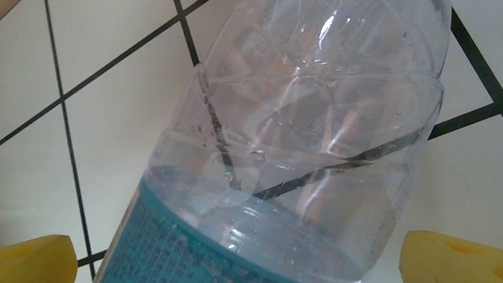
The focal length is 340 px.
Q: The blue-labelled bottle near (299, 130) is how far from the camera?
A: 13.0 cm
Q: Before approaching the blue-labelled bottle, how far must I move horizontally and vertically to be lined up?
A: right 2.4 cm, then up 1.2 cm
